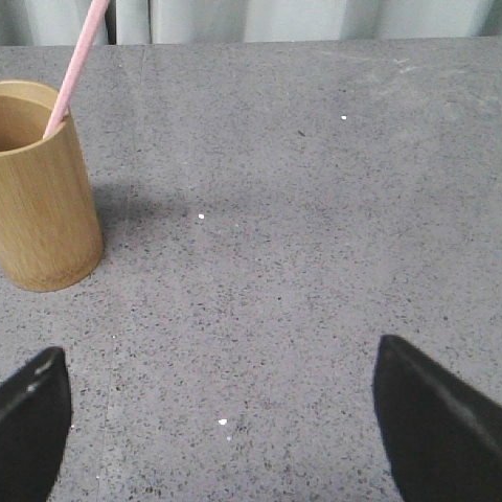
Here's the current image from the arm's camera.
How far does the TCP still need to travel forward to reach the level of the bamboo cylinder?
About 0.197 meters.
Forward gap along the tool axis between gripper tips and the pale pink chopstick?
About 0.195 meters.
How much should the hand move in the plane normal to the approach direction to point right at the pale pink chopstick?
0.078 meters to the left, 0.065 meters up.
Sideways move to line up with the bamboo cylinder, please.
0.119 meters to the left.
